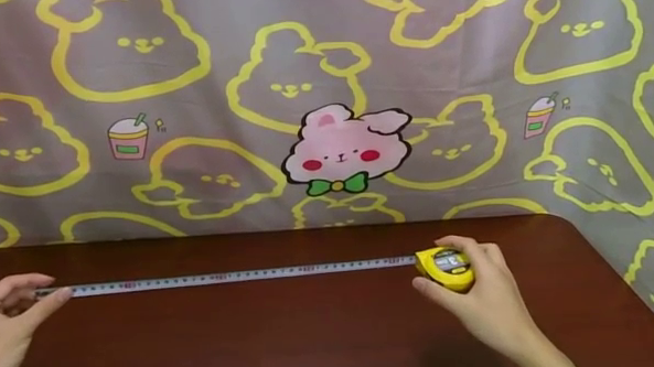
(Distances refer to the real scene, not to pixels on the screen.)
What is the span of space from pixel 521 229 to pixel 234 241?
1.662 ft

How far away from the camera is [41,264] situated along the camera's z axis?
2.792ft

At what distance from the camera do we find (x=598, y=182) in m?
0.860

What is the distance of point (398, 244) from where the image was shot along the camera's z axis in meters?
0.930

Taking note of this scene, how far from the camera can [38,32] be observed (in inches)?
23.19

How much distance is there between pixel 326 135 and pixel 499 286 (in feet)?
1.074

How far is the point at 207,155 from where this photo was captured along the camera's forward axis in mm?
767

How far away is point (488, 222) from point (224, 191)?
0.487 meters

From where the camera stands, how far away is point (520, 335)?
0.545 meters

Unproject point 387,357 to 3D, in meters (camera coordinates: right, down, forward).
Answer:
(0.073, 0.235, 0.701)

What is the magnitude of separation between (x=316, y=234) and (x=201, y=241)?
7.84 inches

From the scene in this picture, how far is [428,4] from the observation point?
637 mm

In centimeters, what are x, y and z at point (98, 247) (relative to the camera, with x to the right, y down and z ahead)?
(-37.6, 11.5, 86.5)

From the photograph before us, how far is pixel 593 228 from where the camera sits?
0.905m

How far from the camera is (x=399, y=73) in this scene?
2.261 ft

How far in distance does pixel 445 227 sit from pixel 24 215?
0.707 metres

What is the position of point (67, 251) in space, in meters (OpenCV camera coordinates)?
(-0.423, 0.120, 0.857)
